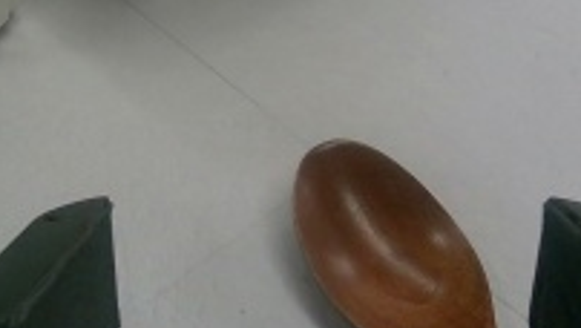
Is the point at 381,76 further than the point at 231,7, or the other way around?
the point at 231,7

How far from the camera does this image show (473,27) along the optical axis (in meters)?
0.243

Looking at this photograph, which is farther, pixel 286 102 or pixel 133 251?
pixel 286 102

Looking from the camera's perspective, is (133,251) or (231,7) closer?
(133,251)

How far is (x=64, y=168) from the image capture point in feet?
0.624

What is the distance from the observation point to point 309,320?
6.31 inches

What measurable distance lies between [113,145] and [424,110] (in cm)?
10.2

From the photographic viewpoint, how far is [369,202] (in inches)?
6.38

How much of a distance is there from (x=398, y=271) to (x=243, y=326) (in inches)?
1.65

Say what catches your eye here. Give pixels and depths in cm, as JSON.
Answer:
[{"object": "spoon", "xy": [406, 277], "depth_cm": 15.3}]

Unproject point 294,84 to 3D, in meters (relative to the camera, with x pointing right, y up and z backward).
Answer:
(0.001, 0.027, -0.218)

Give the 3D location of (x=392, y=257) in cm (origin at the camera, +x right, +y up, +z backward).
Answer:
(2.5, -2.3, -15.5)

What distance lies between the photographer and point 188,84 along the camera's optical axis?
0.712ft

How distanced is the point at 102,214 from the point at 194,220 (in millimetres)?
90

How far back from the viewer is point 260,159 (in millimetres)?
195

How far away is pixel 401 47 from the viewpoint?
234 mm

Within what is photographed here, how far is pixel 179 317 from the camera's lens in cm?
15.9

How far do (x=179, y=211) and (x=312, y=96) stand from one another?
63 mm
